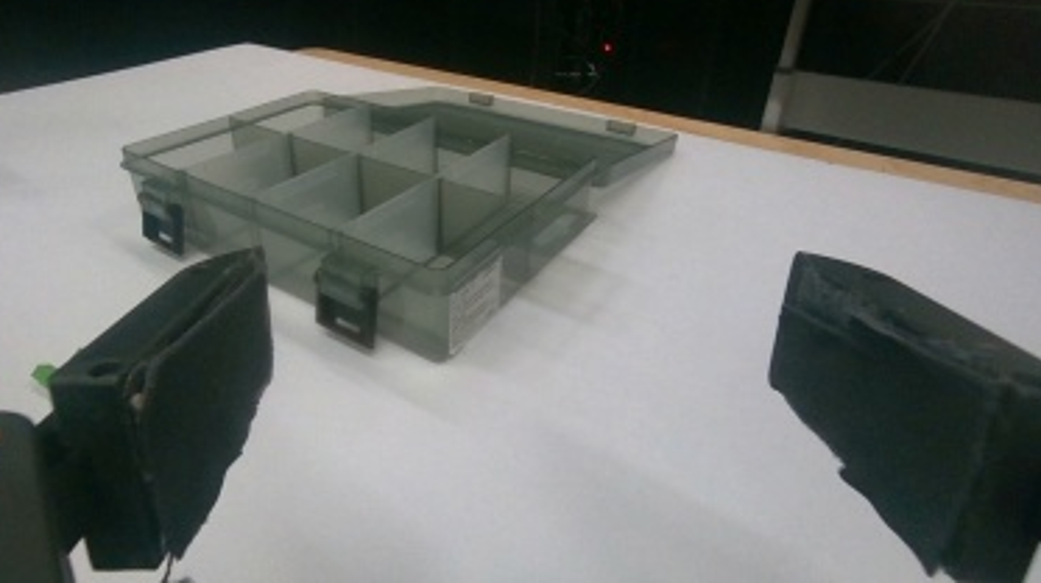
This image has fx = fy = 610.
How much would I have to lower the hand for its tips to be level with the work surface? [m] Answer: I'd estimate 0.088 metres.
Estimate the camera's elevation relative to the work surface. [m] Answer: The camera is at 0.151 metres.
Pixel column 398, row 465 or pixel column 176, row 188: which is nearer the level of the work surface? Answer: Pixel column 398, row 465 is lower.
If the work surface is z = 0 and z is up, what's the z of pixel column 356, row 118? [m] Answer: Its height is 0.035 metres.
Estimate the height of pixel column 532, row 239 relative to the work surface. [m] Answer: It's 0.034 metres up.
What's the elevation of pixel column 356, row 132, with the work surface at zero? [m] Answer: Its height is 0.027 metres.
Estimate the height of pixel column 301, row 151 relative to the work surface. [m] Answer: Its height is 0.034 metres.
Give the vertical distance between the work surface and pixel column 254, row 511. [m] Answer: It's 0.000 metres up.
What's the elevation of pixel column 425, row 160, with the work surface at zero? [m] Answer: Its height is 0.021 metres.
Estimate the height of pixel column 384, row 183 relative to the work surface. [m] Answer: Its height is 0.029 metres.
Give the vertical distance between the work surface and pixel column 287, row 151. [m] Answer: Its height is 0.033 metres.
